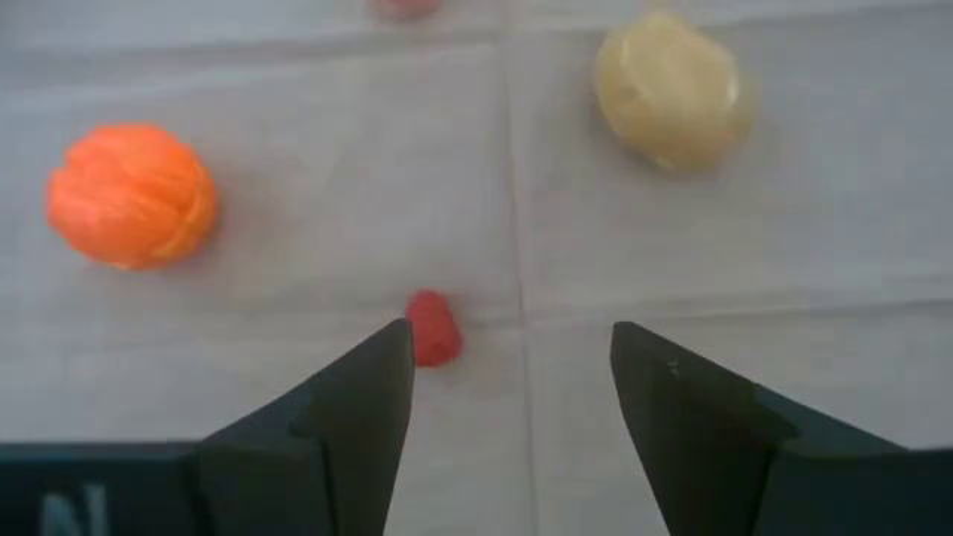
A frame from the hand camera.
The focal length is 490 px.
How far is the small red berry laterally from where the fingertips are? Answer: 2.5 cm left.
What's the approach distance from the fingertips to the small red berry? Answer: 5.2 cm.
